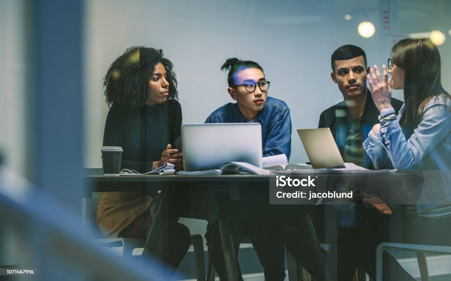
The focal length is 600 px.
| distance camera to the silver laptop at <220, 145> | 2.1 m. |
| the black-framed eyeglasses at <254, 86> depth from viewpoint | 2.7 m. |
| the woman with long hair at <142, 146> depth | 2.6 m. |
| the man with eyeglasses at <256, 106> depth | 2.6 m. |
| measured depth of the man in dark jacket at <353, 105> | 2.7 m. |
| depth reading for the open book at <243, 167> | 2.1 m. |
